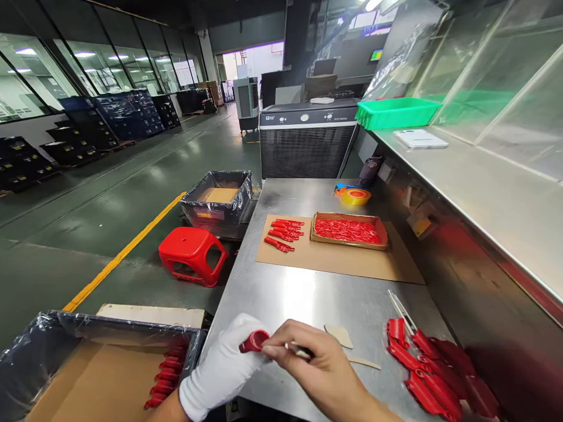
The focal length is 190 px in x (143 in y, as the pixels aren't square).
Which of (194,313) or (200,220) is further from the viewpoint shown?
(200,220)

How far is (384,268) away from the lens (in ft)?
2.27

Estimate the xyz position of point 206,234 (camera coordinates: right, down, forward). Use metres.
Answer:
(-0.495, 0.208, 1.140)

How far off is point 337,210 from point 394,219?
8.68 inches

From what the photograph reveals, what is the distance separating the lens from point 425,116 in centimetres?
68.3

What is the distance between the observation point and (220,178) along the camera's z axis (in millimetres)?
1436

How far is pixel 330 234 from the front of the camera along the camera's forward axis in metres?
0.79

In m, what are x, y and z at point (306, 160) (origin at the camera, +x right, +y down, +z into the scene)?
(0.167, -0.491, 1.467)

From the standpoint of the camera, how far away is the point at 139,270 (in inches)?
54.34

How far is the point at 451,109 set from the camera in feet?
2.10

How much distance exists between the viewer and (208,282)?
1.25 metres

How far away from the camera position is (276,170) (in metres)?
1.56

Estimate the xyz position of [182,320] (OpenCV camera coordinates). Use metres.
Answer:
(-0.399, 0.597, 0.677)

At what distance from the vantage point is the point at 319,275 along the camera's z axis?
64.4 cm

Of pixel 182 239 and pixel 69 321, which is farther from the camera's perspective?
pixel 182 239

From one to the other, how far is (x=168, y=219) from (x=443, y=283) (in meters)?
2.04

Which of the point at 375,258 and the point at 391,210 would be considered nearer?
the point at 375,258

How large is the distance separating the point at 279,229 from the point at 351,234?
26.4 centimetres

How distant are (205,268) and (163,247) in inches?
13.30

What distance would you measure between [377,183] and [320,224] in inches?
17.24

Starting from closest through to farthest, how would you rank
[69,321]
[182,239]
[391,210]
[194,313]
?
[69,321] < [194,313] < [391,210] < [182,239]

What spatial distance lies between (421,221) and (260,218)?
1.773ft

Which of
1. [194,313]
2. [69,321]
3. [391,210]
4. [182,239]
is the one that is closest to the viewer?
[69,321]
